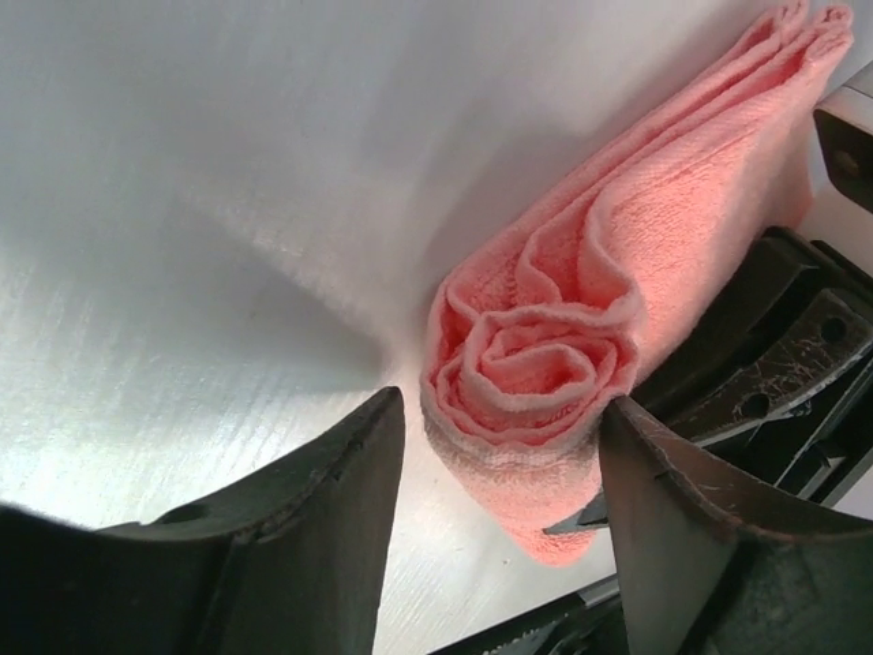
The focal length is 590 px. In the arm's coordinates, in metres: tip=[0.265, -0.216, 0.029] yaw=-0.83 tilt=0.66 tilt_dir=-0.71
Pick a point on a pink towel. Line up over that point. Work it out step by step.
Pink towel: at (660, 205)
Where the gripper would land: (445, 344)
Gap right in the image ≈ 0.057 m
Gap up in the image ≈ 0.032 m
Image right, in the arm's axes = (cos(yaw), sin(yaw)) = (cos(-0.83), sin(-0.83)) = (0.675, -0.738)
Image up, in the arm's axes = (-sin(yaw), cos(yaw)) = (0.738, 0.675)
Move = gap right × image right + gap up × image up = 0.057 × (0.675, -0.738) + 0.032 × (0.738, 0.675) = (0.062, -0.020) m
Goal = tip + move = (0.265, -0.216) + (0.062, -0.020) = (0.327, -0.236) m
Distance to move = √(0.062² + (-0.020)²) = 0.065 m
Already lined up (within 0.02 m)? 0.065 ≥ 0.02, so no
